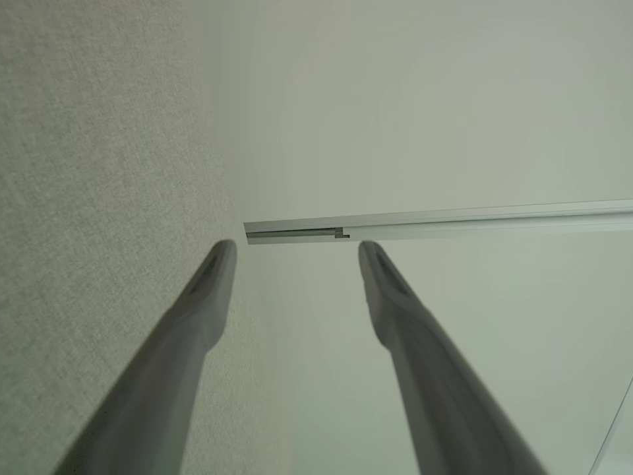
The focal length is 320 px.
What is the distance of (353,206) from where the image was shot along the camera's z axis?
28.57 inches

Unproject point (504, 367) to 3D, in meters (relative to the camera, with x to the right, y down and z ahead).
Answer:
(0.507, 0.351, 0.879)

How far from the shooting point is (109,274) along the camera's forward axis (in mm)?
179

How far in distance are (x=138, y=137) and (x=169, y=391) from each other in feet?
0.651

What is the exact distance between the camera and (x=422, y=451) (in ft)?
0.204

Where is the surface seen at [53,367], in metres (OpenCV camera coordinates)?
(-0.122, 0.061, 0.143)

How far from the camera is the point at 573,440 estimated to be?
3.240 ft

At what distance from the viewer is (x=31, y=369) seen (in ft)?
0.439

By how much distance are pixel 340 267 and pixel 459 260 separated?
0.278 m

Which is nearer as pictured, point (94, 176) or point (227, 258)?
point (227, 258)

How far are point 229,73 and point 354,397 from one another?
959mm

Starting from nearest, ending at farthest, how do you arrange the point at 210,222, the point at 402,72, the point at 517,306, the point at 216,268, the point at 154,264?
1. the point at 216,268
2. the point at 154,264
3. the point at 210,222
4. the point at 402,72
5. the point at 517,306

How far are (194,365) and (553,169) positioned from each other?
2.612 feet

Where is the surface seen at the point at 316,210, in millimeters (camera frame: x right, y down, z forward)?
(0, -62, 736)

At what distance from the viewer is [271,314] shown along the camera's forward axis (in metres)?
0.887

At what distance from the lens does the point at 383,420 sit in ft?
3.460

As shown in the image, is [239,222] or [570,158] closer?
[239,222]

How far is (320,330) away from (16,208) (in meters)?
0.833

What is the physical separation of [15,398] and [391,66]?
0.660m

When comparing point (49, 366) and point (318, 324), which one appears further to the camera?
point (318, 324)

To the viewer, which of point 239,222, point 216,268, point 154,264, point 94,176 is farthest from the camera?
point 239,222

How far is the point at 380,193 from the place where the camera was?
70.9 centimetres

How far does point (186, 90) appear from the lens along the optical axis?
286 millimetres
